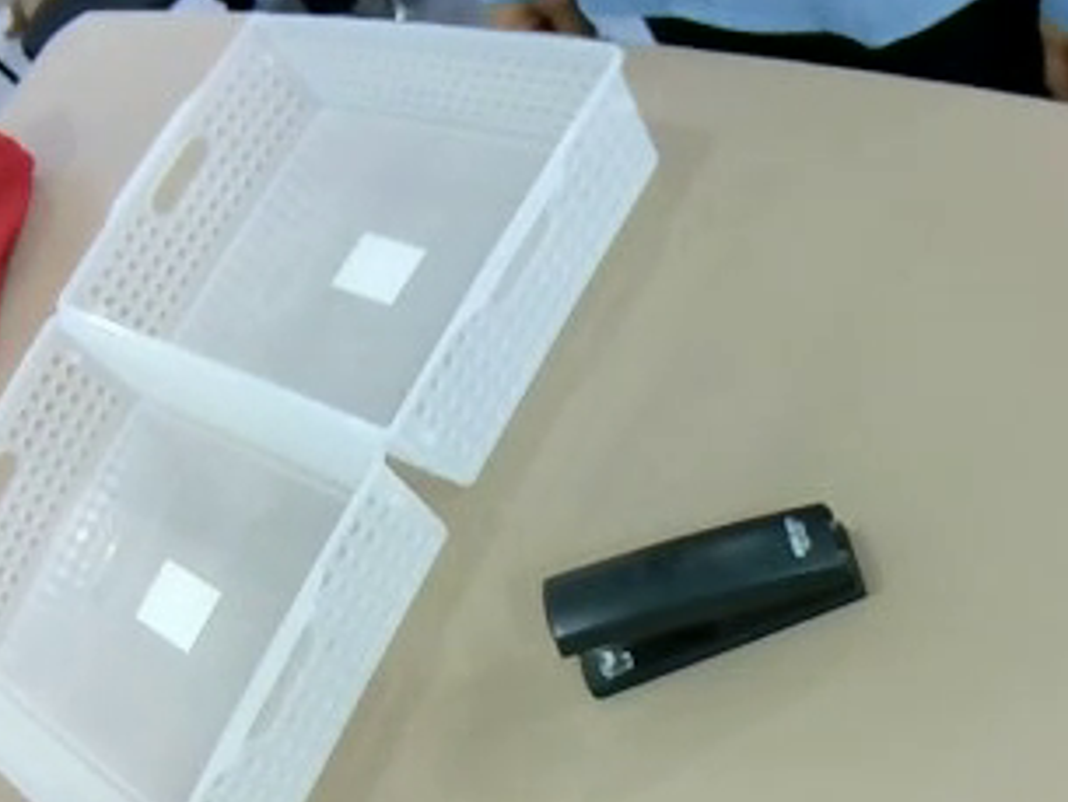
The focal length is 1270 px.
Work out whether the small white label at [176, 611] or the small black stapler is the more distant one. small white label
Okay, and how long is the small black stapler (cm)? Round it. 11
